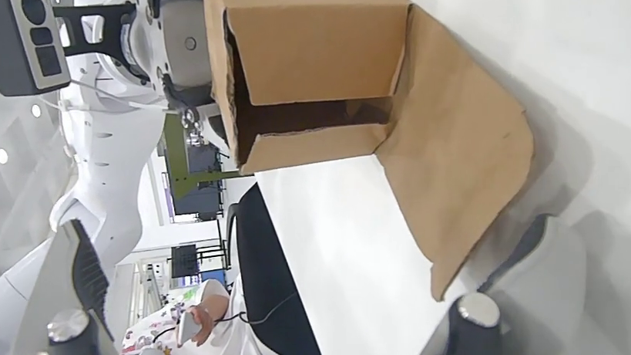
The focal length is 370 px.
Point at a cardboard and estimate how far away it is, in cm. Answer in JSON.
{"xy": [326, 65], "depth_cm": 15.0}
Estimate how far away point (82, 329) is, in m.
0.07
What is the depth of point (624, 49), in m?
0.08
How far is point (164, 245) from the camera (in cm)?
524.4
